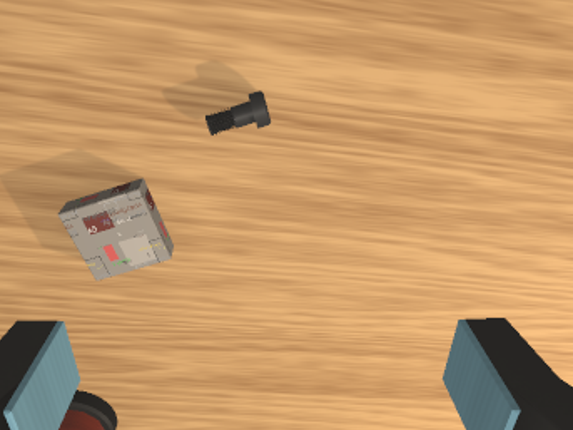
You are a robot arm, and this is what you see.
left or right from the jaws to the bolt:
Left.
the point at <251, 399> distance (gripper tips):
42.3 centimetres.
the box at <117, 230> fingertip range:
29.0 centimetres.
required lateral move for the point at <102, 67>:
Left.
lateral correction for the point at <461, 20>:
Right.
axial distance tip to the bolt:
26.4 centimetres.
